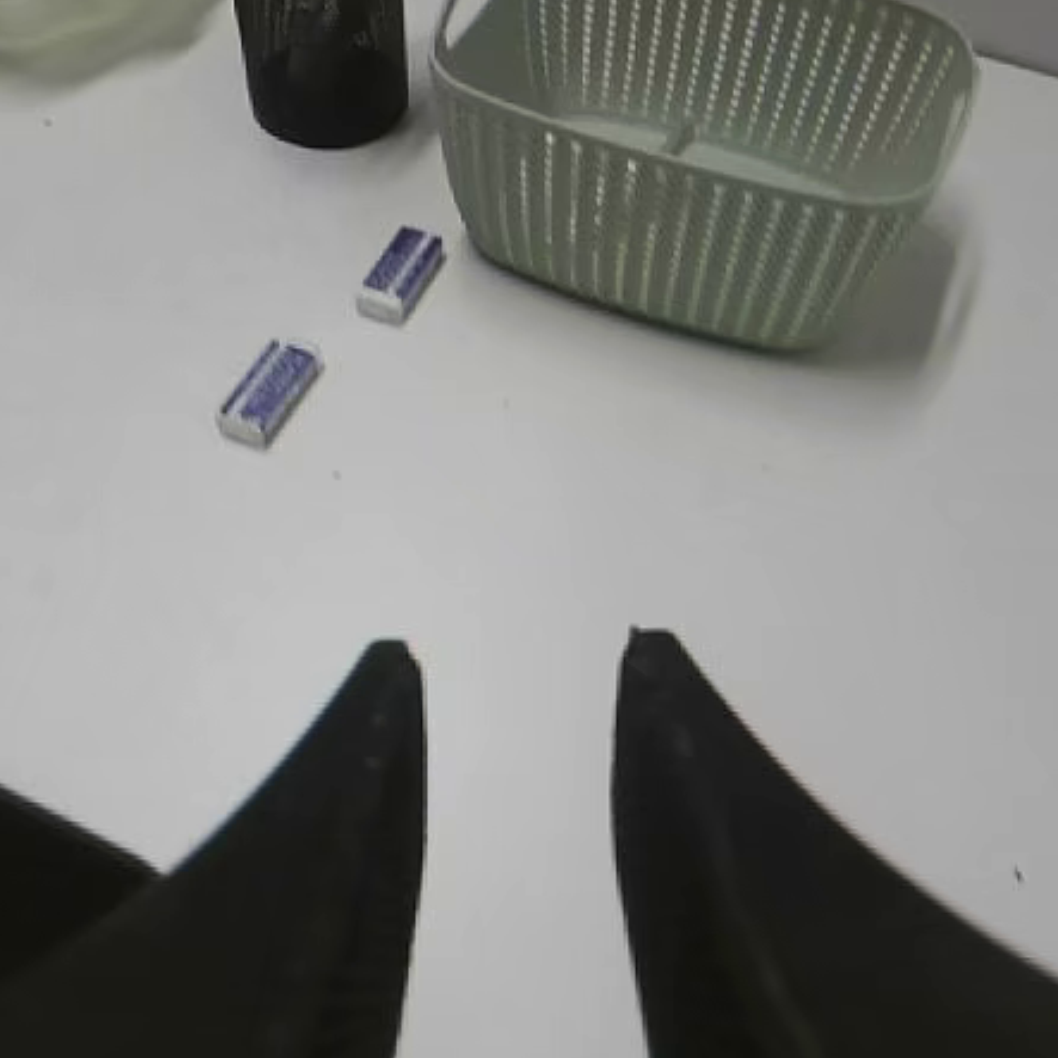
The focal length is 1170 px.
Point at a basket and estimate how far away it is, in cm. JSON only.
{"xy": [693, 139], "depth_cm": 57.4}
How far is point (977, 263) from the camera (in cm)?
53.0
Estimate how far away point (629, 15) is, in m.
0.55
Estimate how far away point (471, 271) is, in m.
0.51
